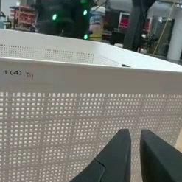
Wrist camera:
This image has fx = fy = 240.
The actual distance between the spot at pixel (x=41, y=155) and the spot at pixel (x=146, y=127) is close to 9.7 cm.
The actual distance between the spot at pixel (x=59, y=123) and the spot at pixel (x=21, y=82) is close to 4.3 cm.
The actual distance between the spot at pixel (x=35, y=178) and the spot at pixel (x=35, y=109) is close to 5.8 cm.
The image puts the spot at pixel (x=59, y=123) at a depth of 18.2 cm.
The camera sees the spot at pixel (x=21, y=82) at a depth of 16.1 cm.
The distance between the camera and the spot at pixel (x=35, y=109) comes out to 17.1 cm.
